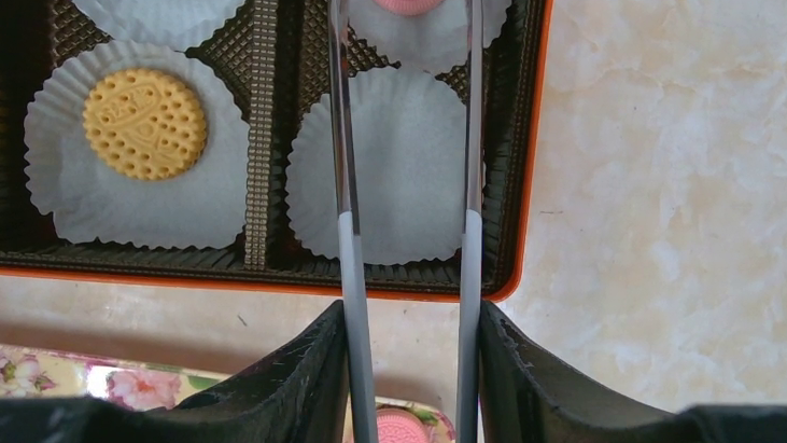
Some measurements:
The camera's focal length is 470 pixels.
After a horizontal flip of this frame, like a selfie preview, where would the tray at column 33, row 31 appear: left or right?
Right.
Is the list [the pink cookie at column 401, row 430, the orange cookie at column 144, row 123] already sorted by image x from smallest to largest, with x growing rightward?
No.
